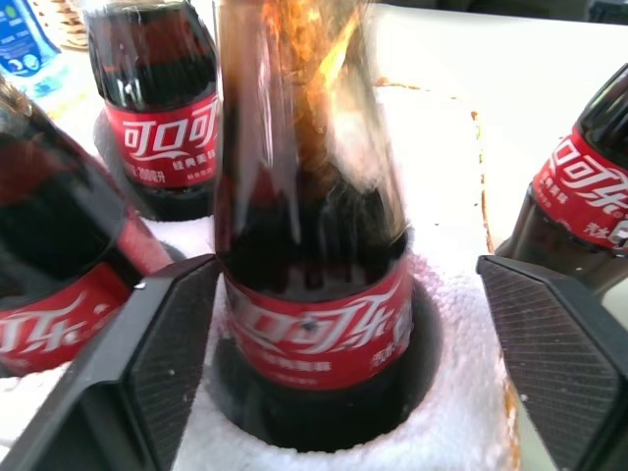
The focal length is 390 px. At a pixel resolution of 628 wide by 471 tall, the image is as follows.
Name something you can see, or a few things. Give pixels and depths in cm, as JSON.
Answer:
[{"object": "seated bottle", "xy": [314, 324], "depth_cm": 8.0}]

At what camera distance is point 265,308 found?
3.23 inches

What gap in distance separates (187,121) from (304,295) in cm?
10.5

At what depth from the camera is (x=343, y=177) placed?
0.243ft

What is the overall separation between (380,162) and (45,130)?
7.8cm

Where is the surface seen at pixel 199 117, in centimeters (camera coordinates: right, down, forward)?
(-4.6, -4.8, 15.4)

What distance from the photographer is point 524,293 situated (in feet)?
0.263

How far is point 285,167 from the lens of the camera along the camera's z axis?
73mm

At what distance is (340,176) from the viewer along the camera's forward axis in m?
0.074

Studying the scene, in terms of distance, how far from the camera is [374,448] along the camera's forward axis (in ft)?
0.267

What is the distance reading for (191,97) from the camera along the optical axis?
5.92 inches

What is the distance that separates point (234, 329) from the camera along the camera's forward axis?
0.095 meters

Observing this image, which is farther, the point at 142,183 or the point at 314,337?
the point at 142,183

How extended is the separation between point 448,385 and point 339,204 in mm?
52

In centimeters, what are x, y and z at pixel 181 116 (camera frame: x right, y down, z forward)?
(-5.2, -4.7, 15.0)

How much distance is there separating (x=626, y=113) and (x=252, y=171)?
5.07 inches

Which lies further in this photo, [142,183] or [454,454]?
[142,183]
